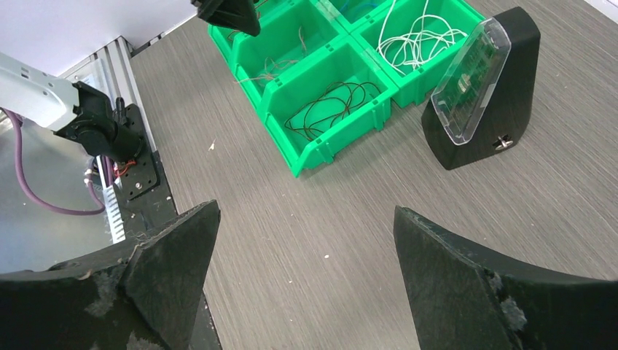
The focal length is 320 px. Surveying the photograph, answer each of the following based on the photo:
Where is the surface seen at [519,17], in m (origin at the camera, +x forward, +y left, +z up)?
(0.260, -0.175, 0.132)

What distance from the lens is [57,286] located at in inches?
2.19

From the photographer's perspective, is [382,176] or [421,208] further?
[382,176]

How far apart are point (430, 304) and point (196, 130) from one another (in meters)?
0.544

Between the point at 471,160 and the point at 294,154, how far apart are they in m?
0.241

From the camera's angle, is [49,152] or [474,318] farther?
[49,152]

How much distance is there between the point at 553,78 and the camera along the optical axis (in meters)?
0.431

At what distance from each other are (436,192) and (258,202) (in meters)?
0.262

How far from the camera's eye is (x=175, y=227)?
0.354 ft

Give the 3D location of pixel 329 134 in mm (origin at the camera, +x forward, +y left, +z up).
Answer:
(405, -24, 53)

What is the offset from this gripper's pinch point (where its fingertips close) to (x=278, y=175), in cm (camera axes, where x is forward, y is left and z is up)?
(35.0, 4.9, 1.8)

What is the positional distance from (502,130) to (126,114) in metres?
0.646

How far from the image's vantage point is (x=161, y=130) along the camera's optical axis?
59.7 centimetres

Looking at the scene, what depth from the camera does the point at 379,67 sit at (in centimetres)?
41.9

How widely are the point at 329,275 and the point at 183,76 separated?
479 mm

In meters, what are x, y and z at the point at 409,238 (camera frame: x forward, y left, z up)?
(0.127, -0.040, -0.025)

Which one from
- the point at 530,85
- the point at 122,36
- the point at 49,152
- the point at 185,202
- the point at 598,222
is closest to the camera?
the point at 530,85

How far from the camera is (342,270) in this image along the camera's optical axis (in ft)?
1.400

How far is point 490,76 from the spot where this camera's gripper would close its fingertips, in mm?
246

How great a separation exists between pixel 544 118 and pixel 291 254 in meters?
0.391

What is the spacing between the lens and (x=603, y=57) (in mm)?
422

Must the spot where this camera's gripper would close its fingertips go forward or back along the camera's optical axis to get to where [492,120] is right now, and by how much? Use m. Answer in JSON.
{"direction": "forward", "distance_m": 0.196}

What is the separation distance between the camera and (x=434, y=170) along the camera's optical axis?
435 mm

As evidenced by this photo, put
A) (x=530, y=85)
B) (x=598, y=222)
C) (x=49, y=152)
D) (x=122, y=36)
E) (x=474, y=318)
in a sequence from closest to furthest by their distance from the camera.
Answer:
(x=474, y=318)
(x=530, y=85)
(x=598, y=222)
(x=49, y=152)
(x=122, y=36)

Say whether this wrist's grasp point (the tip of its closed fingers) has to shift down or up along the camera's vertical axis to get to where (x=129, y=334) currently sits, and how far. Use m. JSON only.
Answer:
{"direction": "down", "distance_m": 0.023}

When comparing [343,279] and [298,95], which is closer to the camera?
[343,279]

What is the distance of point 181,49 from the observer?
65.2cm
